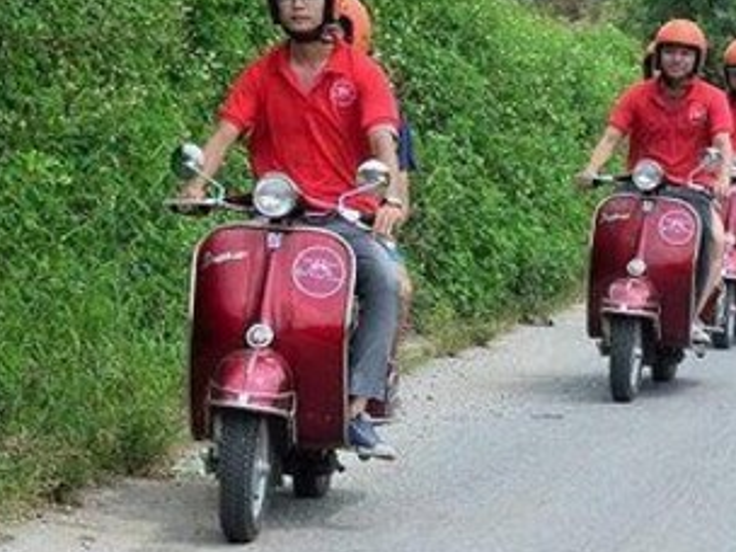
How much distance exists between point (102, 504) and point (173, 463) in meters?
1.00

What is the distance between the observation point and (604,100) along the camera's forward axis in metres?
23.4

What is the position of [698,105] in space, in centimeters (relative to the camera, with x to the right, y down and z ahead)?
(199, -103, 1426)

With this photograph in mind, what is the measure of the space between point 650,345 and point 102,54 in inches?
157

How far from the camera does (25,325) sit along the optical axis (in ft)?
32.1

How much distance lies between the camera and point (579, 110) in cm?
2246

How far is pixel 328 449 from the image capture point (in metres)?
9.47

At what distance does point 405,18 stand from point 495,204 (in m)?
1.50

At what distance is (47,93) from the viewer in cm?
1101

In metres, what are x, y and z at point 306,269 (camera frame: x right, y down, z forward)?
(-0.23, -0.02, 9.16)

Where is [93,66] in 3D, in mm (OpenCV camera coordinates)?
(-1333, -1020, 11707)

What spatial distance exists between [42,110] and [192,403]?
2.31m

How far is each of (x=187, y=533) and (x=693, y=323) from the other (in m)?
5.46

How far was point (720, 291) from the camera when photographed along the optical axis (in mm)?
15328

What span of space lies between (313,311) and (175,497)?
1111 millimetres

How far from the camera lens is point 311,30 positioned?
9.48m

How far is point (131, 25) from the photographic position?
11974mm

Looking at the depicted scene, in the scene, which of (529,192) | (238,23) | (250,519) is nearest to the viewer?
(250,519)

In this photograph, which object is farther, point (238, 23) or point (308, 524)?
point (238, 23)

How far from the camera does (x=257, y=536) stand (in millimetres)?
9019

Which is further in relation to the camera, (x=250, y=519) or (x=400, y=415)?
(x=400, y=415)

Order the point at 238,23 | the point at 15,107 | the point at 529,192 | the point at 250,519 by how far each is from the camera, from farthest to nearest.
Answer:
the point at 529,192
the point at 238,23
the point at 15,107
the point at 250,519

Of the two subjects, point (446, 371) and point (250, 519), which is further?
point (446, 371)
